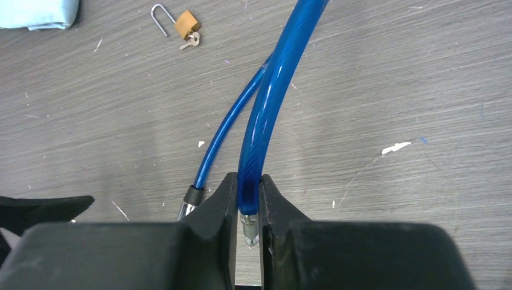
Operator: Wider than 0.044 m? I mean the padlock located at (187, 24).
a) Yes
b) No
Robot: b) No
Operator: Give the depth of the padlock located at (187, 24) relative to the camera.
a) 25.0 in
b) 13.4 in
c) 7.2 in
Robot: b) 13.4 in
